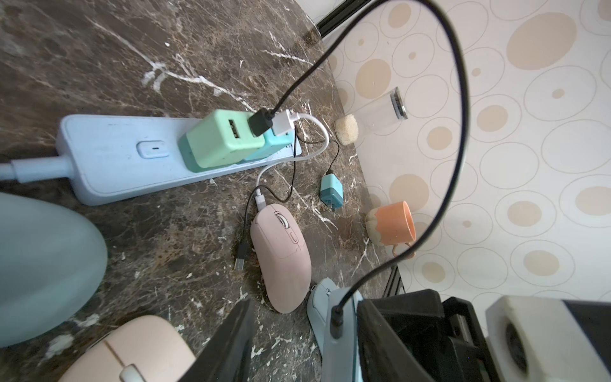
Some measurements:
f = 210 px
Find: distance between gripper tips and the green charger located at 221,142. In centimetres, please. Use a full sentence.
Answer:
The green charger located at 221,142 sits 10.1 centimetres from the gripper's fingertips.
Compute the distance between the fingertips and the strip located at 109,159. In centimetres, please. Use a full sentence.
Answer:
The gap from the gripper tips to the strip located at 109,159 is around 13.0 centimetres.
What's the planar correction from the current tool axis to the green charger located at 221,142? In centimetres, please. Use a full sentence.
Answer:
The sideways and vertical offset from the gripper's axis to the green charger located at 221,142 is 5.0 centimetres left and 5.3 centimetres up.
